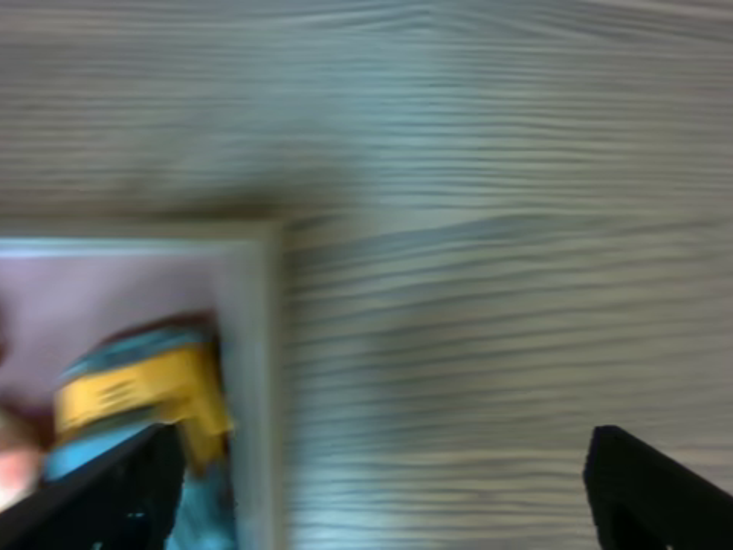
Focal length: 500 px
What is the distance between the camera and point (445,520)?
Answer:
25.8 cm.
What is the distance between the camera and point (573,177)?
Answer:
23.1 cm.
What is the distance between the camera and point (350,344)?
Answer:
23.7 cm.
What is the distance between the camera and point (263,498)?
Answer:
24.0 cm.
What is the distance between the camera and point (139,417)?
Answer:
17.4 cm.
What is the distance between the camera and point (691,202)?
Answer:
23.8 cm.
